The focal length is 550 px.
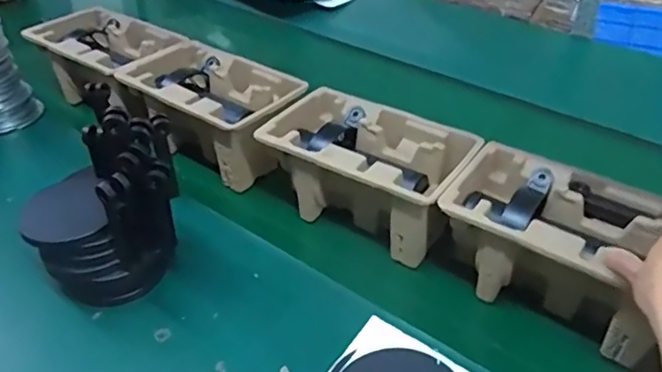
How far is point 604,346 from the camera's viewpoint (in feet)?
1.68

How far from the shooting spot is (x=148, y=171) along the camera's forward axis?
0.51 m

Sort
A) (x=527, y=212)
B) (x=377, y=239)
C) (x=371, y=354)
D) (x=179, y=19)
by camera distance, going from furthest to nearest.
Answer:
(x=179, y=19), (x=377, y=239), (x=527, y=212), (x=371, y=354)

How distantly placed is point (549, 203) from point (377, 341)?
265 mm

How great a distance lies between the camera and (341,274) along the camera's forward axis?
645mm

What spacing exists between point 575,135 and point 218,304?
94.2 centimetres

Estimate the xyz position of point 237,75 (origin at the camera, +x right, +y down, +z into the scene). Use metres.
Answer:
(-0.131, -0.154, 0.779)

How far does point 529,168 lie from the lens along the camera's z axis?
23.33 inches

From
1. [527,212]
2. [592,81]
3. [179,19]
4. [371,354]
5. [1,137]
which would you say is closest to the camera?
[371,354]

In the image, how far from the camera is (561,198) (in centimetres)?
56.0

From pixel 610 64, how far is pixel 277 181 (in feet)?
2.53

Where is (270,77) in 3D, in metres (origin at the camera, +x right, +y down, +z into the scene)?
(-0.082, -0.149, 0.761)

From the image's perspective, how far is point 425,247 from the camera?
60.0 cm

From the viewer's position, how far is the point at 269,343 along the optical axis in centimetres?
52.6

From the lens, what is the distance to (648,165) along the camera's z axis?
1145 millimetres

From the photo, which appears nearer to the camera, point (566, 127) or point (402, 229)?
point (402, 229)

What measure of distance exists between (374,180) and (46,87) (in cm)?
60.2

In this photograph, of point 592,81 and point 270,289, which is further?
point 592,81

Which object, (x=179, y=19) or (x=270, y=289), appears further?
(x=179, y=19)

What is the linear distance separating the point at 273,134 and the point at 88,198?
0.20 meters

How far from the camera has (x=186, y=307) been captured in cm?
55.7

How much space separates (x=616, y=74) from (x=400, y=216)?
0.76 meters

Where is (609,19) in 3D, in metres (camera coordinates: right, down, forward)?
(0.747, -0.445, 1.486)
